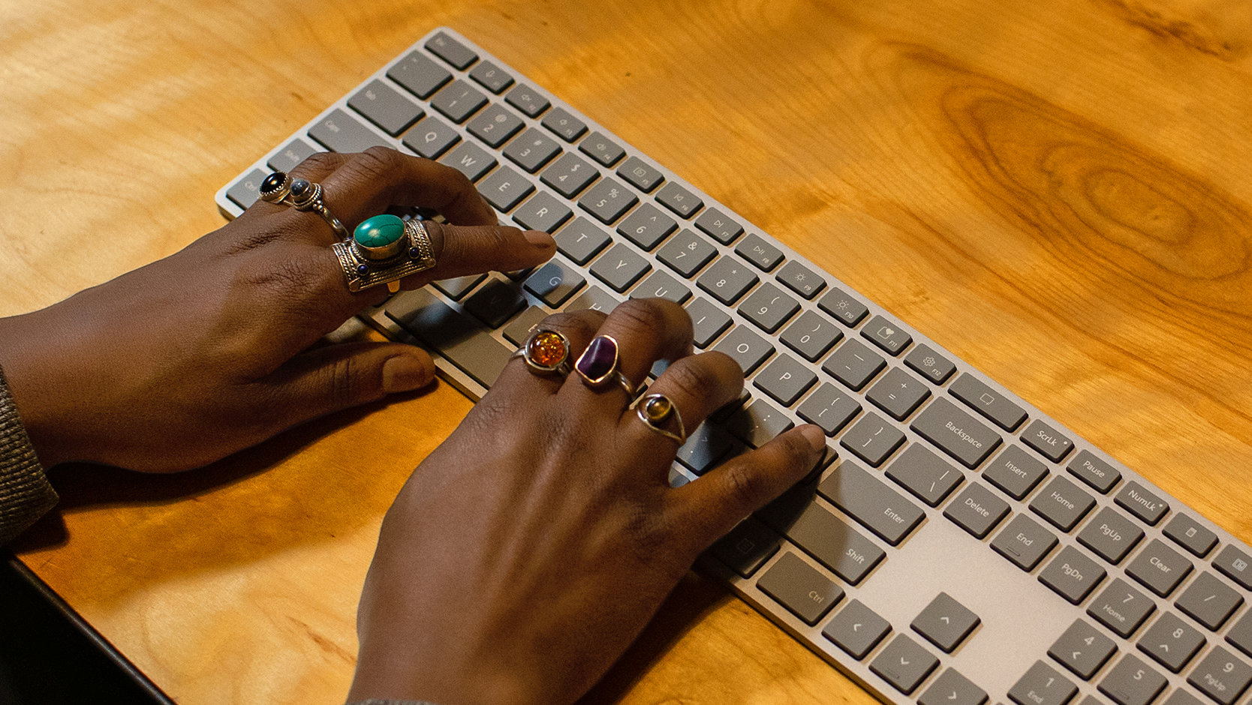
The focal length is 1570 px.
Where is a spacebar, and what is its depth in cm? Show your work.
Pixel: (451, 334)
Edges: (393, 298), (502, 369)
Apparent span = √((502 − 393)² + (369 − 298)²) = 130 px
Actual span ≈ 4.6 cm
Distance from the camera = focal length × actual span / apparent span = 1570 × 4.6 / 130 = 55.6 cm
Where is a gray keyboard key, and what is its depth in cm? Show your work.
Pixel: (871, 502)
Edges: (828, 475), (913, 529)
Apparent span = √((913 − 828)² + (529 − 475)²) = 101 px
Actual span ≈ 3.2 cm
Distance from the camera = focal length × actual span / apparent span = 1570 × 3.2 / 101 = 49.7 cm
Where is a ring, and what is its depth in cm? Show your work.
Pixel: (384, 253)
Edges: (339, 265), (429, 239)
Apparent span = √((429 − 339)² + (265 − 239)²) = 94 px
Actual span ≈ 3.1 cm
Distance from the camera = focal length × actual span / apparent span = 1570 × 3.1 / 94 = 51.8 cm
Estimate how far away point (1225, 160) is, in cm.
59.0
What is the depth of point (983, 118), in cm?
60.6
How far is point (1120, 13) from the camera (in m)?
0.633
